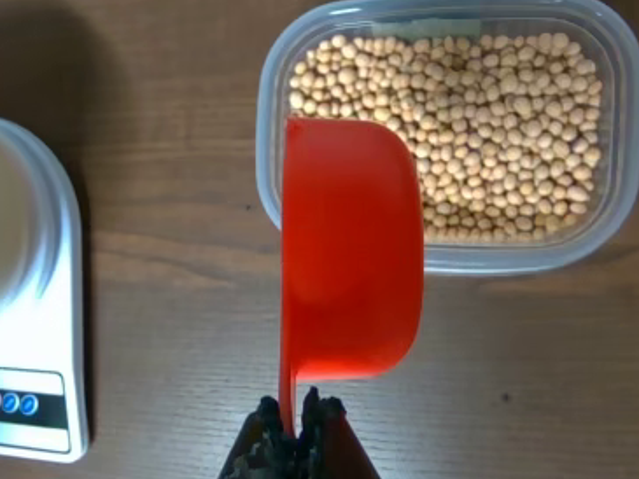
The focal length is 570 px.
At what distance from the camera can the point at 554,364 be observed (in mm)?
308

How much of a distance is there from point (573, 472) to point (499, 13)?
23.5cm

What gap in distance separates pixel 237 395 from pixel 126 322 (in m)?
0.085

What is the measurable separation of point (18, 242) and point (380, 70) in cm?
21.2

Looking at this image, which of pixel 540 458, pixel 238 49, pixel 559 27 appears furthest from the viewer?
pixel 238 49

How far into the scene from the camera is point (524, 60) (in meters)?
0.257

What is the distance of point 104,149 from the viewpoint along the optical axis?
1.160 ft

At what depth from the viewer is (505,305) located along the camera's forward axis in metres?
0.312

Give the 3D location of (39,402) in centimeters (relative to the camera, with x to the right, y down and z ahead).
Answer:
(-17.7, 10.4, 34.5)

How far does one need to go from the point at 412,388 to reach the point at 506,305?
69 mm

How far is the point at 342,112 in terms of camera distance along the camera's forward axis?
0.890ft

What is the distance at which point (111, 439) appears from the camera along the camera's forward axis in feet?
1.170

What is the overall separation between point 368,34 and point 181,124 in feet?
0.444

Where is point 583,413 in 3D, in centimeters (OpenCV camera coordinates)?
(13.8, 9.1, 30.6)

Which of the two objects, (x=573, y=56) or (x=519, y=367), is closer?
(x=573, y=56)

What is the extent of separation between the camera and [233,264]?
33.9 centimetres

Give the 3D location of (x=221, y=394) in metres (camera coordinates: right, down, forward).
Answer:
(-0.060, 0.095, 0.342)

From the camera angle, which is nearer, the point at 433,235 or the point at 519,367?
the point at 433,235

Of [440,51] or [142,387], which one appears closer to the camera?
[440,51]

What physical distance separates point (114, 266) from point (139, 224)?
3.2 centimetres

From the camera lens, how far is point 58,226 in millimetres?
333

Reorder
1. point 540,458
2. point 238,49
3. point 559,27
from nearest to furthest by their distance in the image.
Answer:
point 559,27, point 540,458, point 238,49

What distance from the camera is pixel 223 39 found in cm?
33.8
